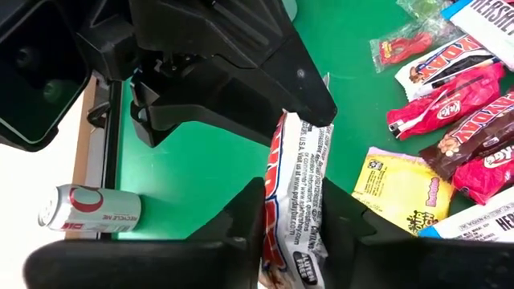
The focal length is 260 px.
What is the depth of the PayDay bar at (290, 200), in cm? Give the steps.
True size ≈ 1.9 cm
Edge pixels: (265, 199), (322, 202)
Size in pixels = √((322 − 265)² + (202 − 199)²) = 57 px
Distance from the camera = focal length × true size / size in pixels = 260 × 1.9 / 57 = 8.7 cm
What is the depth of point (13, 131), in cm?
9.3
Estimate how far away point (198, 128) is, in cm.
41.1
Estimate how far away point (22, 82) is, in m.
0.089
